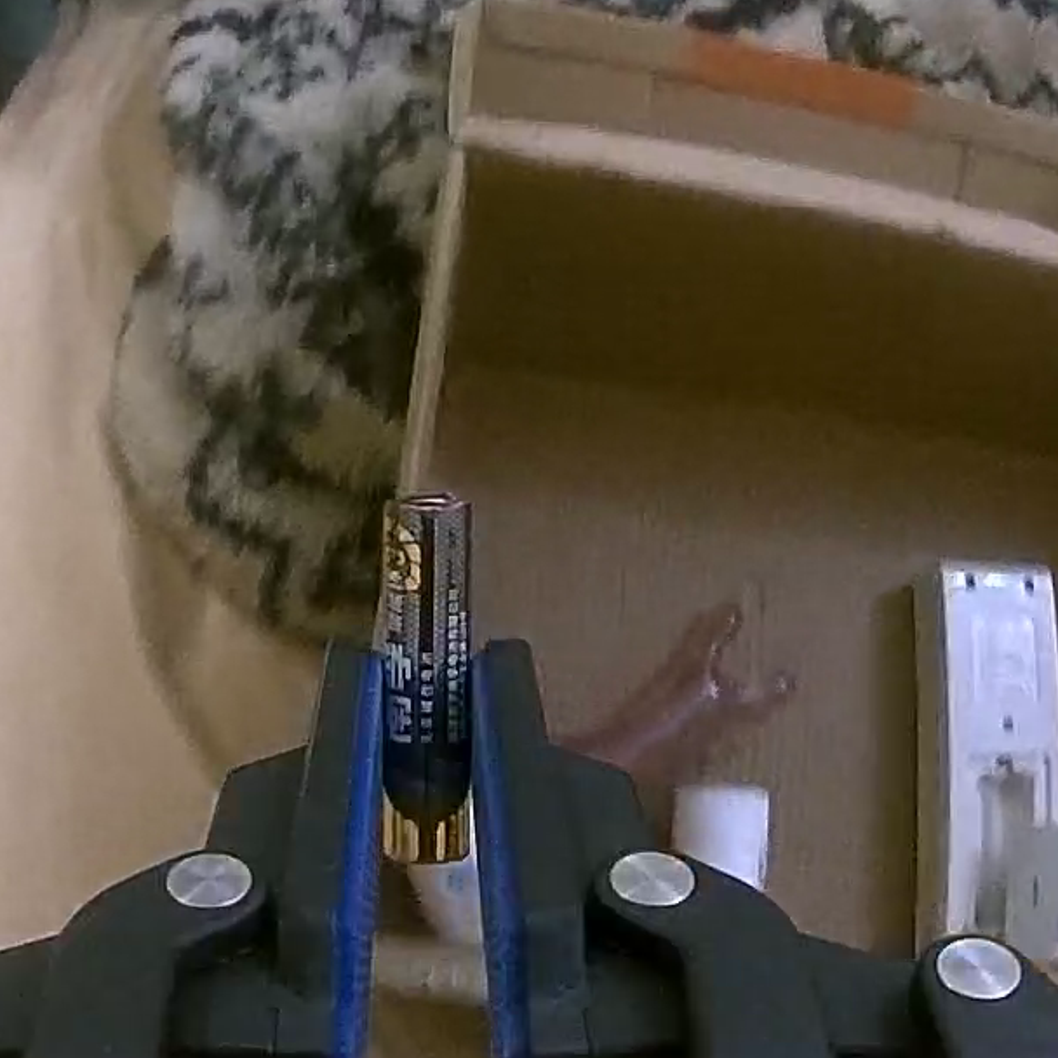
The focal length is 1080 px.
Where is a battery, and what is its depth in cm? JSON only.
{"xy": [430, 528], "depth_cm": 11.9}
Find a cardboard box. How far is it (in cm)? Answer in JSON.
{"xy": [778, 331], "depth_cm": 30.0}
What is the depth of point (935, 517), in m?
0.33
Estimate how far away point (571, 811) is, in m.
0.09
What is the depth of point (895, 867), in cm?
27.3
